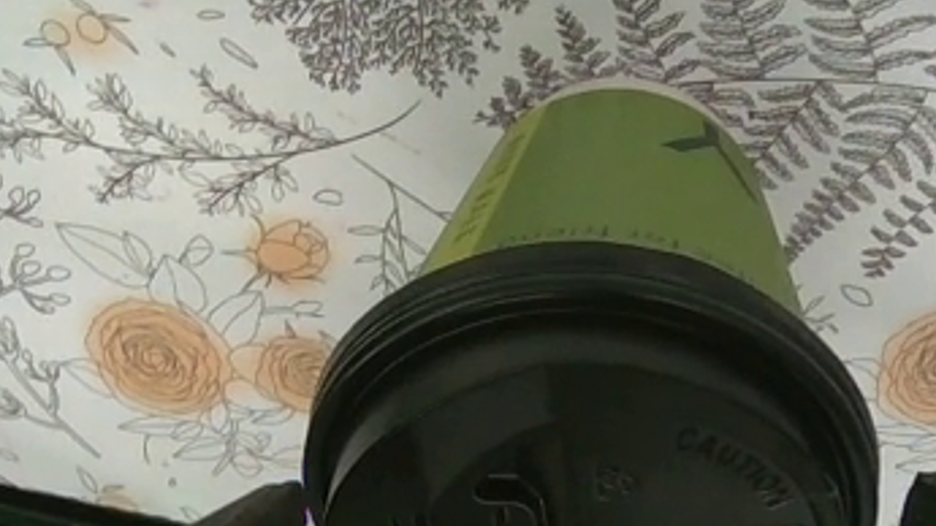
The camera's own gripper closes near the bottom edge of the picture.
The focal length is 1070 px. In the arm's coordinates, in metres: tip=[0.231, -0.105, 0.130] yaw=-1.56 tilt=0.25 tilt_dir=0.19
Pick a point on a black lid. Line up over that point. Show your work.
Black lid: pixel (592, 464)
Where the gripper would land: (605, 487)
Offset right in the image ≈ -0.002 m
Offset up in the image ≈ 0.004 m
Image right, in the arm's axes = (cos(yaw), sin(yaw)) = (cos(-1.56), sin(-1.56)) = (0.011, -1.000)
Image up, in the arm's axes = (-sin(yaw), cos(yaw)) = (1.000, 0.011)
Move = offset right × image right + offset up × image up = -0.002 × (0.011, -1.000) + 0.004 × (1.000, 0.011) = (0.004, 0.002) m
New position = tip + move = (0.231, -0.105) + (0.004, 0.002) = (0.235, -0.103) m
Distance to move = √(0.004² + 0.002²) = 0.004 m
Lined up before moving (within 0.02 m)? 0.004 < 0.02, so yes
